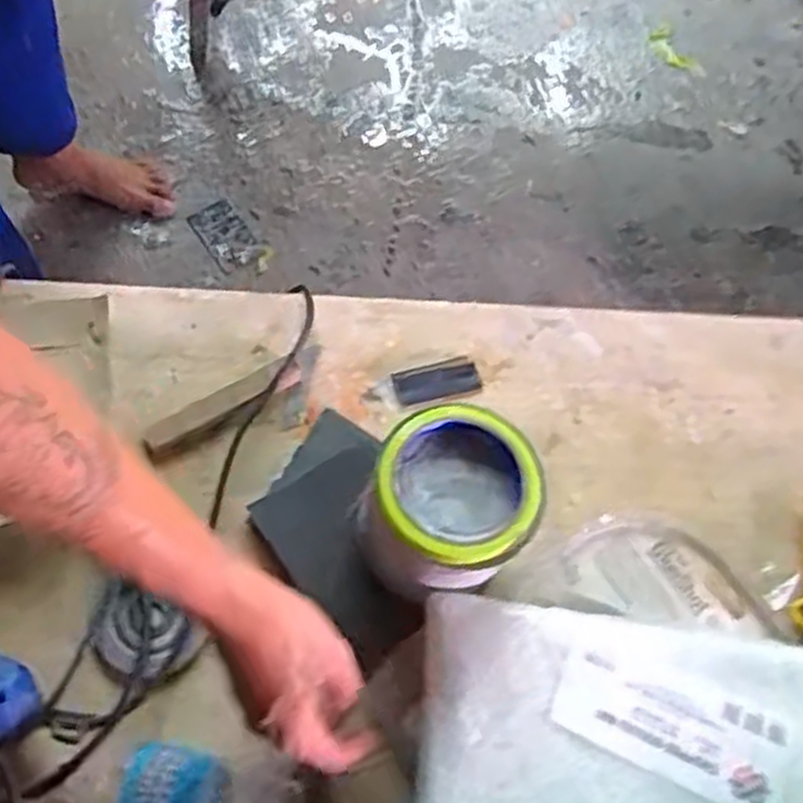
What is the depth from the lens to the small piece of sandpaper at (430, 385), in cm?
69.7
